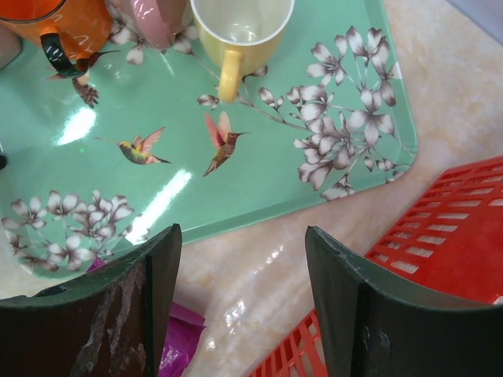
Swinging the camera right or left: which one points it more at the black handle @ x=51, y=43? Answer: left
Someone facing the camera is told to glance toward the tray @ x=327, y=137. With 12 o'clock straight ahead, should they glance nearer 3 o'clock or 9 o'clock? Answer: 9 o'clock
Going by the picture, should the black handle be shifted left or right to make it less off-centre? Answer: right
